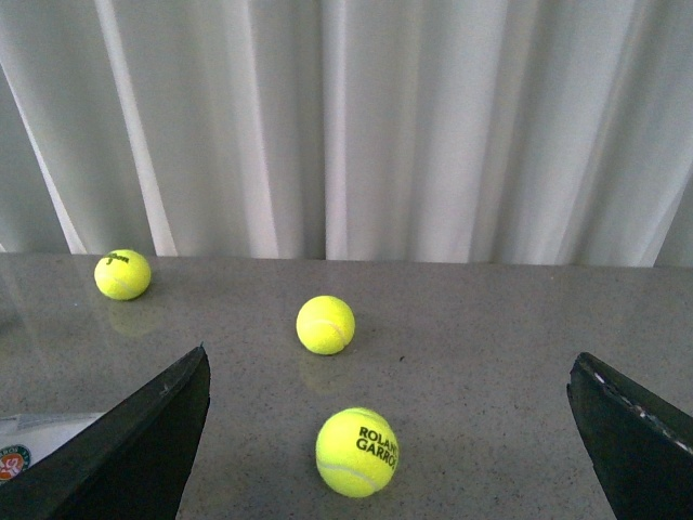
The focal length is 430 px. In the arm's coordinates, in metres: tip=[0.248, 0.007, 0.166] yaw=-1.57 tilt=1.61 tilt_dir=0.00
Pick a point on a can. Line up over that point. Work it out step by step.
Can: pixel (31, 443)
Where the gripper would land: below the picture
Error right in the picture ≈ -0.306 m
Error up in the picture ≈ 0.193 m
Picture right, in the arm's axes = (cos(yaw), sin(yaw)) = (cos(-1.57), sin(-1.57)) = (0.001, -1.000)
Picture up, in the arm's axes = (-sin(yaw), cos(yaw)) = (1.000, 0.001)
Move = error right × picture right + error up × picture up = -0.306 × (0.001, -1.000) + 0.193 × (1.000, 0.001) = (0.193, 0.306) m
Goal = tip + move = (0.248, 0.007) + (0.193, 0.306) = (0.441, 0.313) m
Distance to move = √(0.193² + 0.306²) = 0.362 m
Lined up before the move (within 0.02 m)? 0.362 ≥ 0.02, so no
